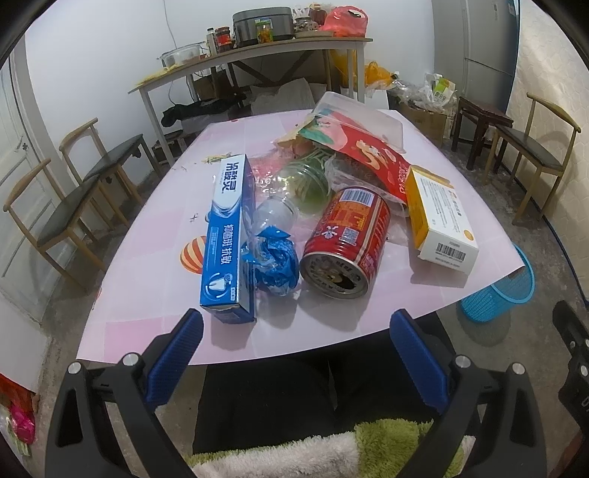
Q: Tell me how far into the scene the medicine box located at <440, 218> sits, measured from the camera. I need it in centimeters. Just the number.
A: 18.9
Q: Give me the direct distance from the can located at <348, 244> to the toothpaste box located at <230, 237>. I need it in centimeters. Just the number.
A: 10.2
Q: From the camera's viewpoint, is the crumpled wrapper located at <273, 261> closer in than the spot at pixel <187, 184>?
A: yes
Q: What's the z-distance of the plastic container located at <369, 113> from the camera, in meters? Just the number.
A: 0.293
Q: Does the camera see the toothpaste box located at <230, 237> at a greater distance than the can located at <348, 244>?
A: yes
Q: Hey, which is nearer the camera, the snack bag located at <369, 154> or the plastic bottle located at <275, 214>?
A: plastic bottle
